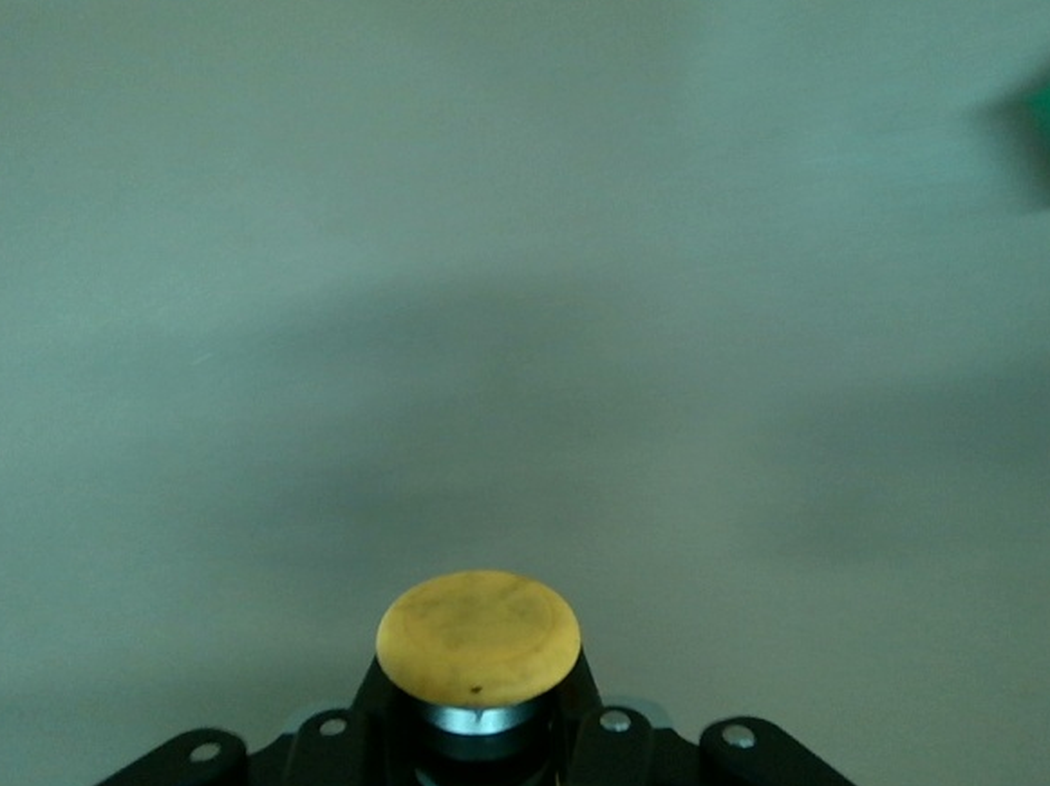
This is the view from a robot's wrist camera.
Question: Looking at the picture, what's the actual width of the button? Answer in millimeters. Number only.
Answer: 40

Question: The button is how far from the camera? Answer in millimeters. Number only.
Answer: 132

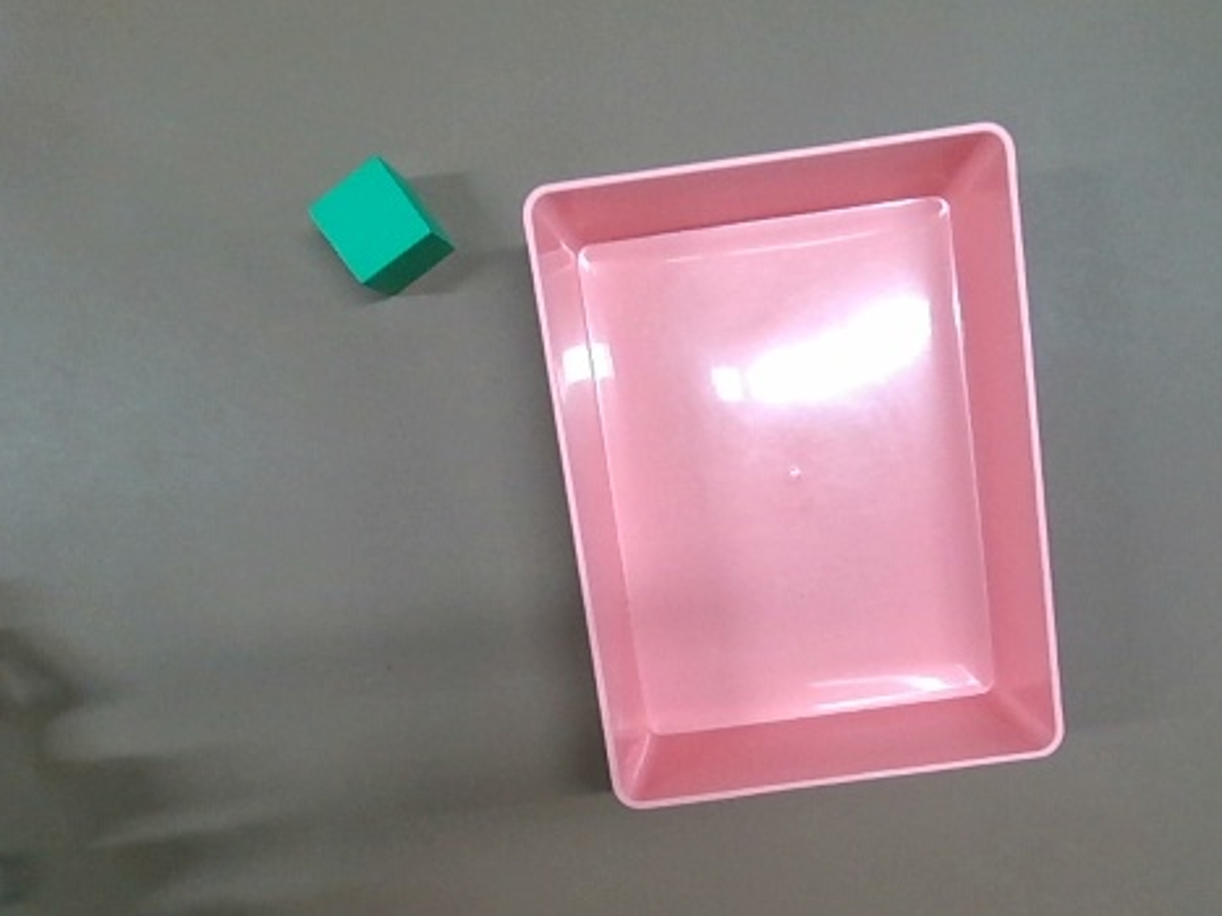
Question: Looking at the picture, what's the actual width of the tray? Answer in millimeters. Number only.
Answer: 243

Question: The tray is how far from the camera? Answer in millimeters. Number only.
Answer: 533

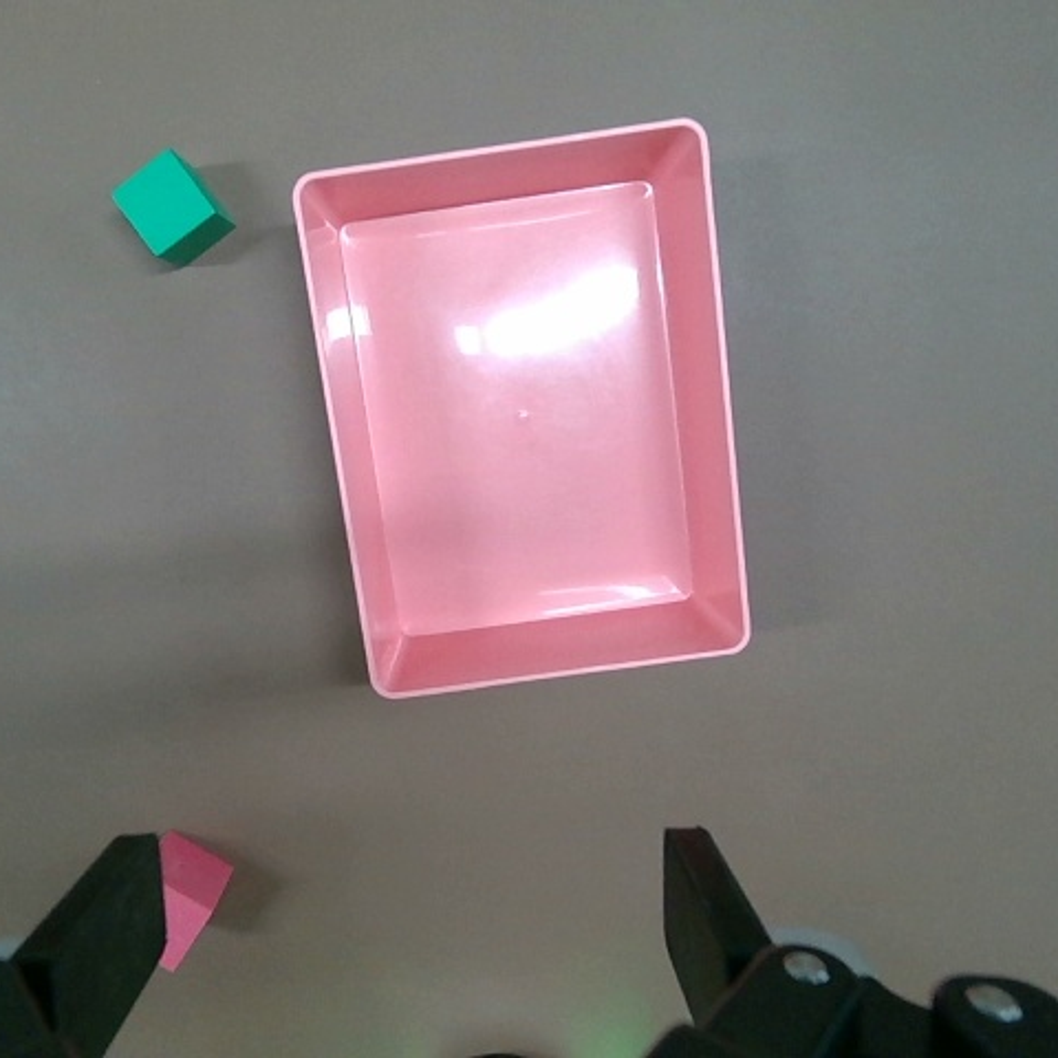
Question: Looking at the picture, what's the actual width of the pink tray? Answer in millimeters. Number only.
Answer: 243

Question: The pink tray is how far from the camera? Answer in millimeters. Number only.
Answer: 523

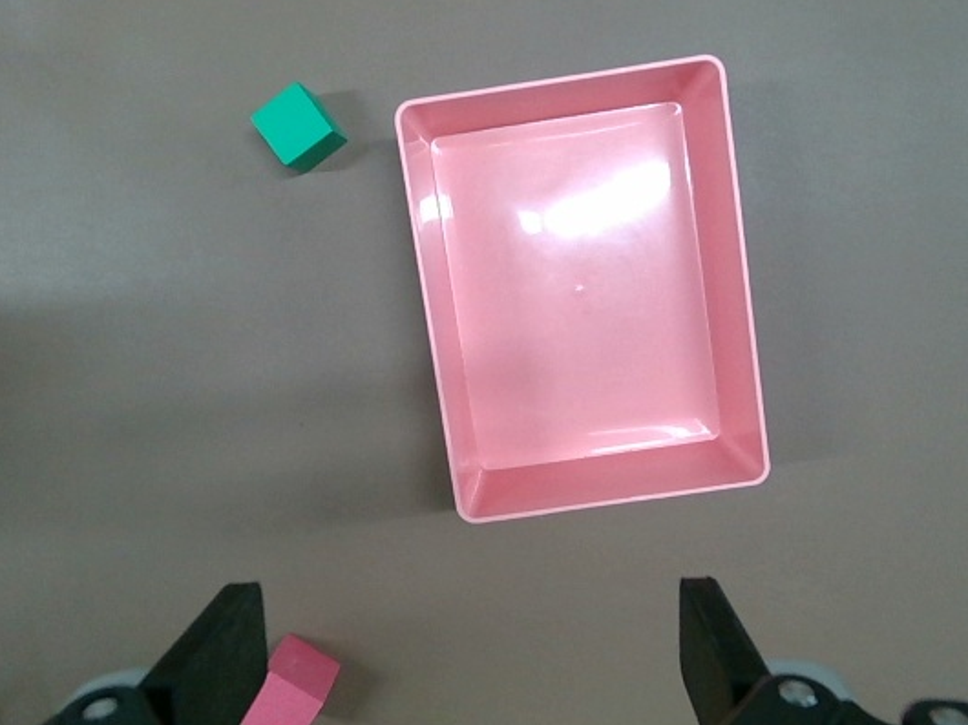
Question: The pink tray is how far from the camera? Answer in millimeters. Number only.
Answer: 525

